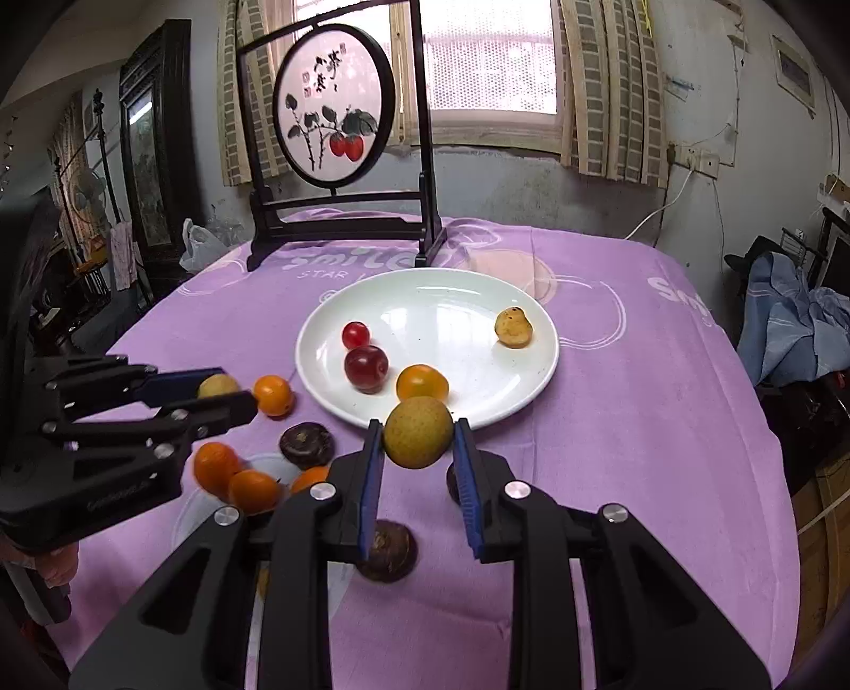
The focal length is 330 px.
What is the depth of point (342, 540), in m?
0.06
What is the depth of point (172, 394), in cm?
13.4
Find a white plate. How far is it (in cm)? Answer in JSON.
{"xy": [435, 317], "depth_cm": 37.5}
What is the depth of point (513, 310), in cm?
31.7
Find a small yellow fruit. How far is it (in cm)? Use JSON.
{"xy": [417, 430], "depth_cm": 10.9}
